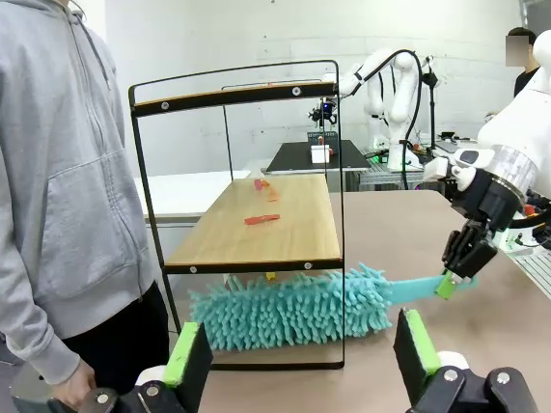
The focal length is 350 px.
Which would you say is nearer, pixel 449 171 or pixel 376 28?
pixel 449 171

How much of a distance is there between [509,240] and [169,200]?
1153mm

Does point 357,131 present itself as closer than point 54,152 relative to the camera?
No

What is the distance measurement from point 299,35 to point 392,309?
3.426 metres

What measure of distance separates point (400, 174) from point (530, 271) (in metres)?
1.278

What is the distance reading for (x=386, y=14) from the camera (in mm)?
3190

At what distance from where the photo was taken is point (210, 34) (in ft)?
11.075

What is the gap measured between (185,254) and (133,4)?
2426mm

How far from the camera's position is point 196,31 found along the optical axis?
3363 millimetres

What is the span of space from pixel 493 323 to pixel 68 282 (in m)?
0.621

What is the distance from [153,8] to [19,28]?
262.7cm

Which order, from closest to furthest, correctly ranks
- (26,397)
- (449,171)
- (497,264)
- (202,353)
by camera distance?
(202,353) → (449,171) → (497,264) → (26,397)

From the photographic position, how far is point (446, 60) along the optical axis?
10.735ft

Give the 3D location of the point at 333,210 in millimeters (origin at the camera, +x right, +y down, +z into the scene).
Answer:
(162, 12, 972)

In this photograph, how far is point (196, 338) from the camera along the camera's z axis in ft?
0.409

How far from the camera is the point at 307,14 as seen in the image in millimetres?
3267

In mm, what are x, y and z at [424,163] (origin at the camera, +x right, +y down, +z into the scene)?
(957, -282, 2113)

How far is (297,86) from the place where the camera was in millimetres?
323

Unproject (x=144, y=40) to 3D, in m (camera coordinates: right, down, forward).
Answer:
(-0.970, -1.245, 2.281)

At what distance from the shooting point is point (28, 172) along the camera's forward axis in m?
0.353

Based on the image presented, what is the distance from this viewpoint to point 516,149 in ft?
1.339

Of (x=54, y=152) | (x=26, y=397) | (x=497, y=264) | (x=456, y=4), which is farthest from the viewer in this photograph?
(x=456, y=4)
